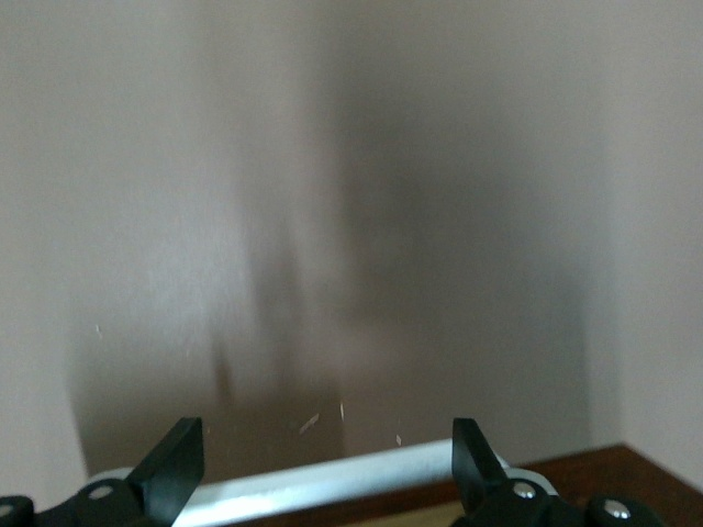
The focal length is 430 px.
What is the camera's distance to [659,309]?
32.6cm

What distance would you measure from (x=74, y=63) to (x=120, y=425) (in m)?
0.23

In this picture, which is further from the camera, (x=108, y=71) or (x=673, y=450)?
(x=673, y=450)

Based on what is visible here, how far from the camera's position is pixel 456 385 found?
1.013ft

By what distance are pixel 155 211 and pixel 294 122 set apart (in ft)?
0.35

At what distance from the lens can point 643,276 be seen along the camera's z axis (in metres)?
0.32

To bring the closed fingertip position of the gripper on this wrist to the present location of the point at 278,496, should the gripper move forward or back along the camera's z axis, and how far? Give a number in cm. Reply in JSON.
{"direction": "forward", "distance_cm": 3.3}

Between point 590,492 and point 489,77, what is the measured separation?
0.861 feet

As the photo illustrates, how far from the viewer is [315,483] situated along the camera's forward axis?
203mm

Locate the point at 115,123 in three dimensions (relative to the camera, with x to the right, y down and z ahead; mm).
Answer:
(-148, -90, 261)

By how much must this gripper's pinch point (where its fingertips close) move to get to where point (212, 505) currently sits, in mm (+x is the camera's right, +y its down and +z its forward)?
(-55, 46, 28)

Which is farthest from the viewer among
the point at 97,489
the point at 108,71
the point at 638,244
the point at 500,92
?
the point at 638,244

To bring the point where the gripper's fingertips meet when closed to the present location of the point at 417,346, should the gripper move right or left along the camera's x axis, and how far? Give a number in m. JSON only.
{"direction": "right", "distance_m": 0.055}

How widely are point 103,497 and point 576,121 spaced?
0.34 m

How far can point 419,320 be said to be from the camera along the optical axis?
0.30 meters

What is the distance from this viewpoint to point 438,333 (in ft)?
0.99

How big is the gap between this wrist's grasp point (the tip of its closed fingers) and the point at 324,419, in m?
0.14

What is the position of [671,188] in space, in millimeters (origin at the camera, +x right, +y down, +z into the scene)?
(239, -60, 318)

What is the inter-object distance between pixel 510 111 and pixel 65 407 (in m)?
0.36

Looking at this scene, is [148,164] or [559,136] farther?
[559,136]

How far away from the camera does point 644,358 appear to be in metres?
0.33

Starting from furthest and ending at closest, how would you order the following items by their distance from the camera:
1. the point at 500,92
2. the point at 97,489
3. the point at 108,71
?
the point at 500,92
the point at 108,71
the point at 97,489

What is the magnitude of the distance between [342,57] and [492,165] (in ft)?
0.41

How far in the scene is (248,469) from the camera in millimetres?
292

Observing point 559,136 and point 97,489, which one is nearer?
point 97,489

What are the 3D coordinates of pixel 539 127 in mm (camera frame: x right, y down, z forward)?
(131, -100, 300)

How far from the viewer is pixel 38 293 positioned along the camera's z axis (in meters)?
0.26
